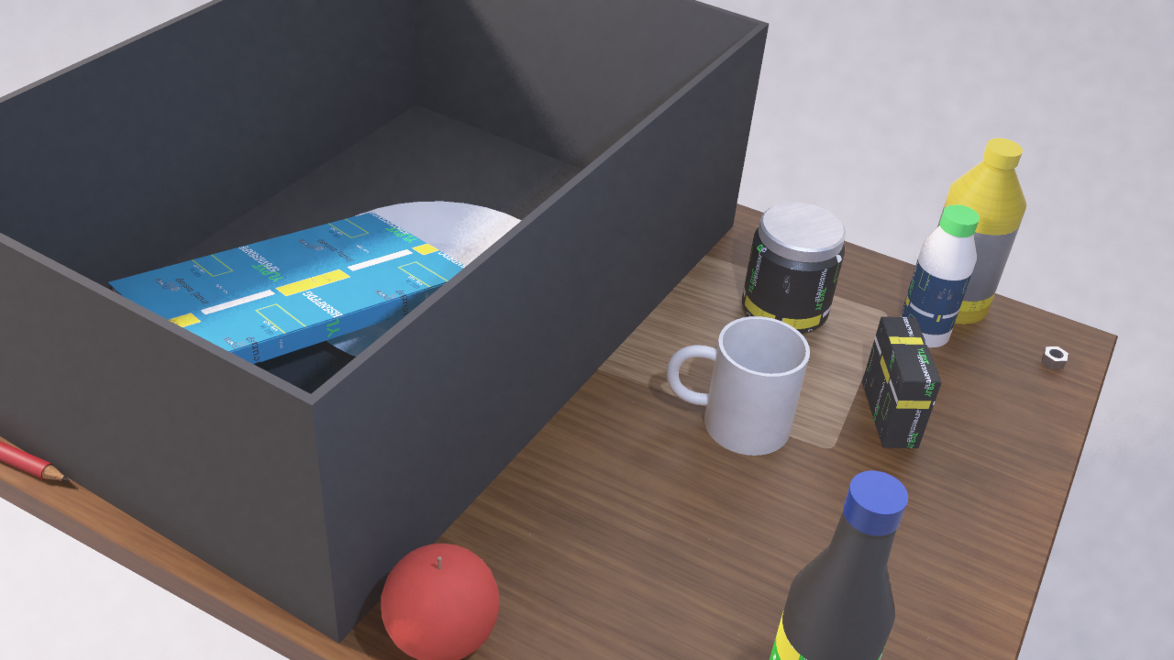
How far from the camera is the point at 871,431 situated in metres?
0.982

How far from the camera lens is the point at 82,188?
37.97 inches

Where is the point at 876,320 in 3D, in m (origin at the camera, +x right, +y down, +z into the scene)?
(0.267, -0.009, 1.095)

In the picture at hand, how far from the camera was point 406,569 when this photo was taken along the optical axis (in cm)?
76.0

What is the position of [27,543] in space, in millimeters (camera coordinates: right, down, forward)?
(-902, 344, 1918)

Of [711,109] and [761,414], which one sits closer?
[761,414]

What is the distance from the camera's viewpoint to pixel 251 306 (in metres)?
0.942

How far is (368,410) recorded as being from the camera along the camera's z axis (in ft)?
2.315

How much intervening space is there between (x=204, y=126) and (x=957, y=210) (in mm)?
662

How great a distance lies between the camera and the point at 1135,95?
11.068 feet

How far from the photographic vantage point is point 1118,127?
10.572ft

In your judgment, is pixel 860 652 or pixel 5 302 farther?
pixel 5 302

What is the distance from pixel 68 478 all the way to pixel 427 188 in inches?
18.39

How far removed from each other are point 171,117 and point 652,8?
0.441 m

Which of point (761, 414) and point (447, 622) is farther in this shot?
point (761, 414)

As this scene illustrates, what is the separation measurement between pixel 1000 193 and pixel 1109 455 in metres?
1.420

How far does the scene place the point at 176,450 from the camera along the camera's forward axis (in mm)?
767
